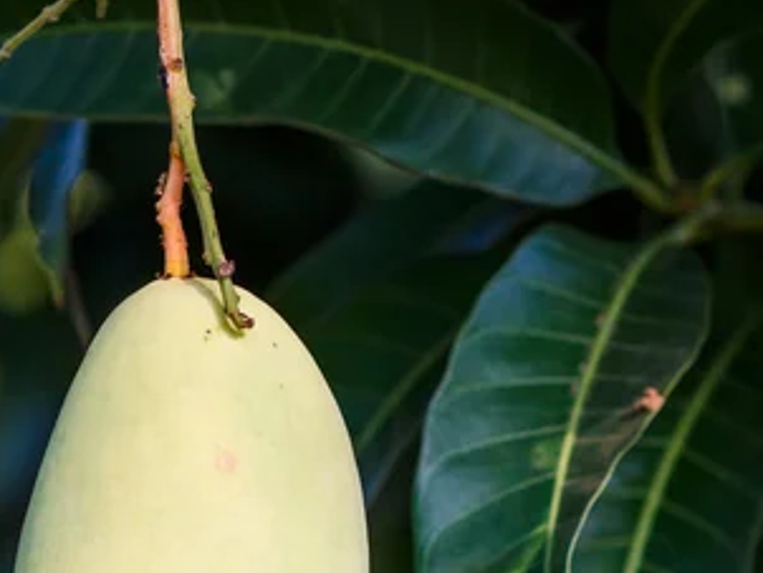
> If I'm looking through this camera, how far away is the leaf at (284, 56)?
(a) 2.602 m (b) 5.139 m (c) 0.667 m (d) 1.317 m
c
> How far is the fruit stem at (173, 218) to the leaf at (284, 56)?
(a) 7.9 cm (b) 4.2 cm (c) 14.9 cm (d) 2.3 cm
c
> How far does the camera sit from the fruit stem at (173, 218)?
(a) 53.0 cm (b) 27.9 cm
a
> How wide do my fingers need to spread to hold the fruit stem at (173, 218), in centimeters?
0.4 cm
